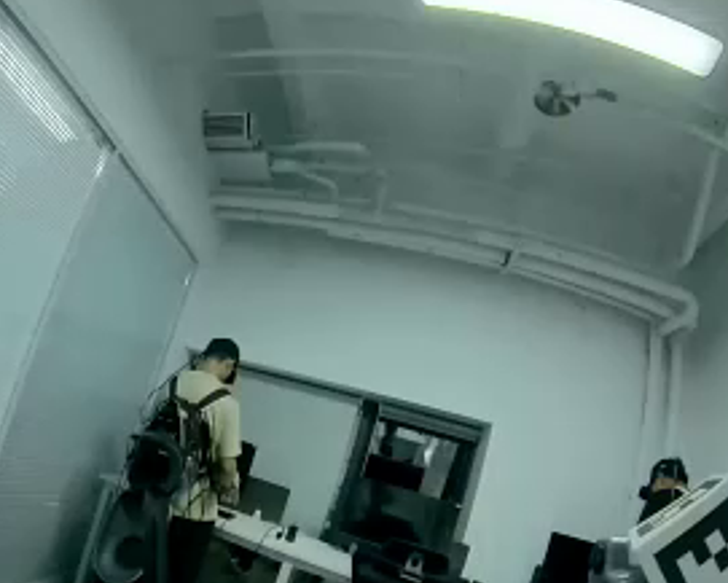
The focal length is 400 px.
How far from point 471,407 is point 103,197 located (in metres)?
2.554

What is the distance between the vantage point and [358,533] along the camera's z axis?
2196mm

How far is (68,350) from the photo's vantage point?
155.0cm

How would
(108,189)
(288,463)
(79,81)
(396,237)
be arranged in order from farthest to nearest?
1. (396,237)
2. (288,463)
3. (108,189)
4. (79,81)

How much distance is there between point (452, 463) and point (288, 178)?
2.361 meters

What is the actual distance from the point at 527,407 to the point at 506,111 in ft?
6.341

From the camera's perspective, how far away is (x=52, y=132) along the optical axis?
135.7 cm

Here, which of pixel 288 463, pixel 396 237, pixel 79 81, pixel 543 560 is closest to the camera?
pixel 79 81

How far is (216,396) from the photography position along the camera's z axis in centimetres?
181.6

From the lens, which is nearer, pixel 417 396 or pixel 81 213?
pixel 81 213

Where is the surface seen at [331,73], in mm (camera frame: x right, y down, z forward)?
(-138, -1464, 2751)

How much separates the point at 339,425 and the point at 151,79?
248.6 cm

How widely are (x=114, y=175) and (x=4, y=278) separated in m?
0.842

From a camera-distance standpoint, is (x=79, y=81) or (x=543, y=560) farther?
(x=543, y=560)

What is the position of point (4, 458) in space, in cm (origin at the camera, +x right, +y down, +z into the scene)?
(-146.7, 65.3, 112.9)

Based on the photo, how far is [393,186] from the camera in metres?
3.184

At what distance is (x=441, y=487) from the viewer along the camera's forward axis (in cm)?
274.8

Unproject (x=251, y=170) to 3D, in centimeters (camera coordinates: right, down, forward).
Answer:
(-77.9, -91.6, 296.8)

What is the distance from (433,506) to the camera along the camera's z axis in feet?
7.215

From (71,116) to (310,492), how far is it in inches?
103.18

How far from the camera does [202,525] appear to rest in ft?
5.111

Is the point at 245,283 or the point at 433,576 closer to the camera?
the point at 433,576

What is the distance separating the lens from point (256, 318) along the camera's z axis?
9.620 ft
